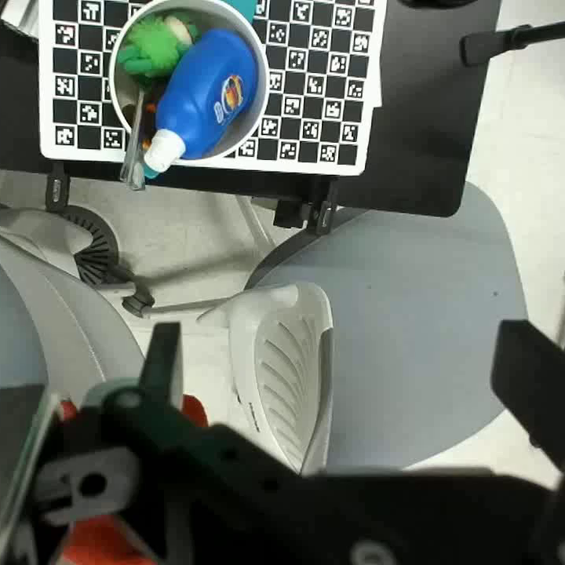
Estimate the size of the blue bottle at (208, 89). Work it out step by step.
Real size ≈ 12.4 cm
Edge pixels: (145, 163), (247, 44)
Apparent size = √((247 − 145)² + (163 − 44)²) = 157 px
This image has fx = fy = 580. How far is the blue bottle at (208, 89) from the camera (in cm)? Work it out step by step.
Distance from the camera = focal length × real size ÷ apparent size = 580 × 12.4 ÷ 157 = 45.8 cm
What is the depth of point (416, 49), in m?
0.59
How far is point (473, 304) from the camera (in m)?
0.94
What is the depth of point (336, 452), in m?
0.98
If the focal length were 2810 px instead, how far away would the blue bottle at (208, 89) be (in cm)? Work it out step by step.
Distance from the camera = focal length × real size ÷ apparent size = 2810 × 12.4 ÷ 157 = 221.9 cm
